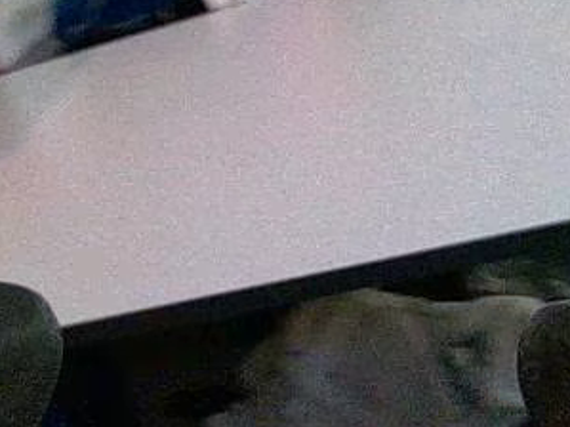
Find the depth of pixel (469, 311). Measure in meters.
Approx. 0.959 meters.
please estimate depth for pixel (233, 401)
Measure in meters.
Approx. 1.025 meters.
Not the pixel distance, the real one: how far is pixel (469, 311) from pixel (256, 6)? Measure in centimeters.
Approx. 45.0 centimeters.
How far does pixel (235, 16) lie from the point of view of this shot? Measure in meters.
Approx. 0.935 meters.
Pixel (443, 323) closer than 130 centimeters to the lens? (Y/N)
Y.
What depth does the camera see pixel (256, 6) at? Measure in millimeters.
Approx. 943 millimeters.
